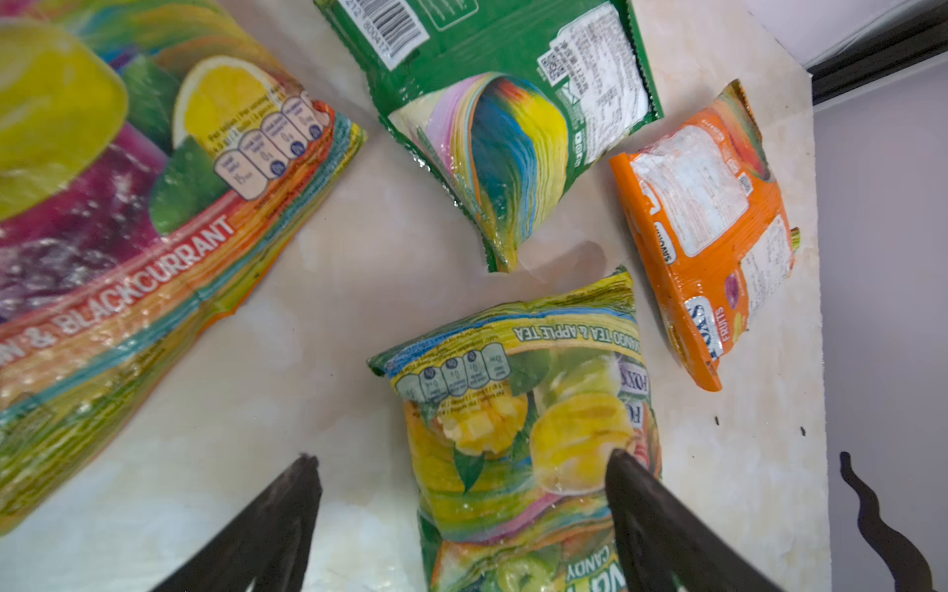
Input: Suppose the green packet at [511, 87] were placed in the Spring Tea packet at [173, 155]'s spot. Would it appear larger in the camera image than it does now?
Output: yes
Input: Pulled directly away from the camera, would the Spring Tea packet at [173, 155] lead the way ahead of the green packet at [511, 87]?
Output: no
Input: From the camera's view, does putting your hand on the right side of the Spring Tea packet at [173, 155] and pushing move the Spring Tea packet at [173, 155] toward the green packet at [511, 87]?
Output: no
